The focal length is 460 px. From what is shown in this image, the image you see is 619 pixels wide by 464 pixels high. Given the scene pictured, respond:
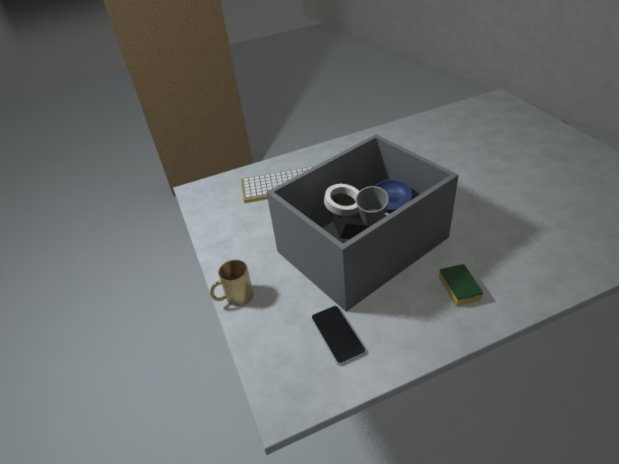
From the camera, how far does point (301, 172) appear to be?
1616 mm

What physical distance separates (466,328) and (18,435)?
193.3cm

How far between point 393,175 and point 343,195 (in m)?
0.158

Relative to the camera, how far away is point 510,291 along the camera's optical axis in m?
1.169

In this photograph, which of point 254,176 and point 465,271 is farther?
point 254,176

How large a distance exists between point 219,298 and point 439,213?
61.9cm

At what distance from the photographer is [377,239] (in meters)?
1.091

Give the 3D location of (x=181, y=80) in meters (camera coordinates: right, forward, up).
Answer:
(-0.752, 2.705, 0.889)

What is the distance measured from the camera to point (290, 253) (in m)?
1.274

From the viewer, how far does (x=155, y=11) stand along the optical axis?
2.438 metres

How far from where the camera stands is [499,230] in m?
1.337

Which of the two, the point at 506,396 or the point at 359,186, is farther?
the point at 506,396

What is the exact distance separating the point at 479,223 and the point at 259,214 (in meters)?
0.677

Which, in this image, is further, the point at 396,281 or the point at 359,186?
the point at 359,186

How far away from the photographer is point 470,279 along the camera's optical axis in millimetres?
1167

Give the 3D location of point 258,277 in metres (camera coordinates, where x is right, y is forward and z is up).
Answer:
(-0.141, 1.281, -0.126)

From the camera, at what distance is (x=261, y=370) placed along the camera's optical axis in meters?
1.062

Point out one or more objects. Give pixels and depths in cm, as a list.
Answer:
- phone (338, 335): 110.5 cm
- cup (372, 203): 124.1 cm
- sponge (460, 284): 115.6 cm
- mug (237, 288): 116.3 cm
